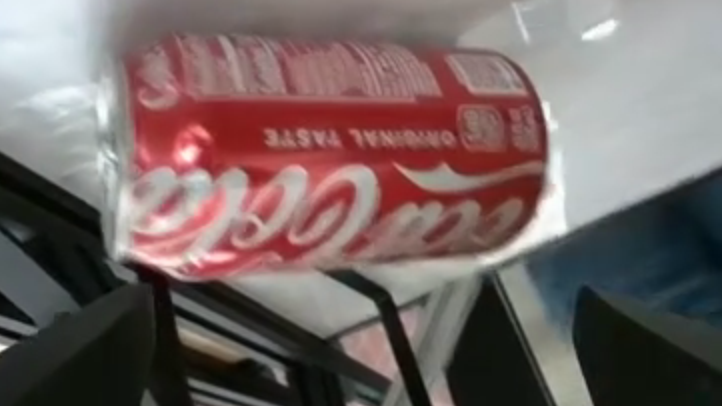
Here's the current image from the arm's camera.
Please work out how wide the red cola can at pixel (x=335, y=183) is. (in centimeters) -> 6.1 cm.
